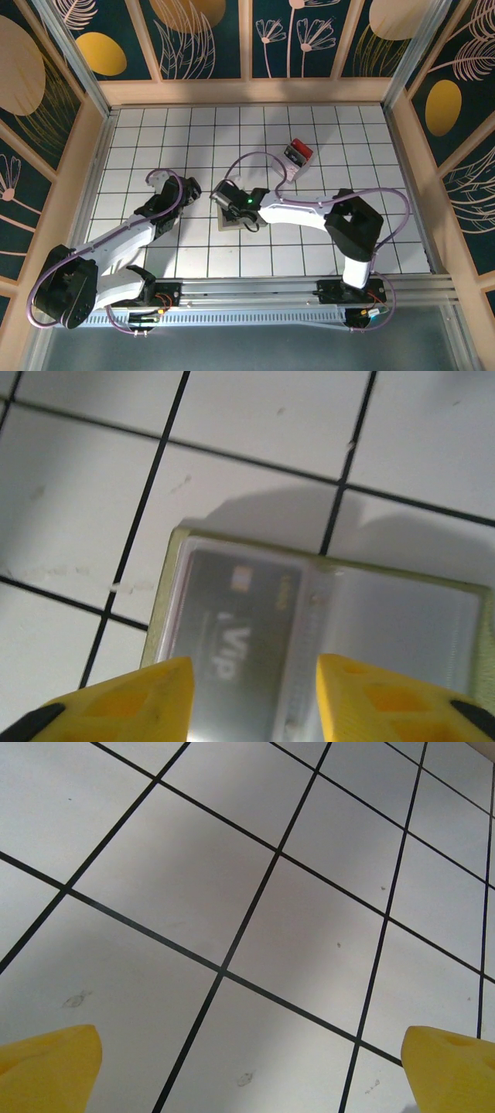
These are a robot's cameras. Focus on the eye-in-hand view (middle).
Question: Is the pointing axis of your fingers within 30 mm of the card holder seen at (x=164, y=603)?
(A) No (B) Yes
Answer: (A)

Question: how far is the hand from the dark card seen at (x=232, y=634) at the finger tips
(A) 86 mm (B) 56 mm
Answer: (B)

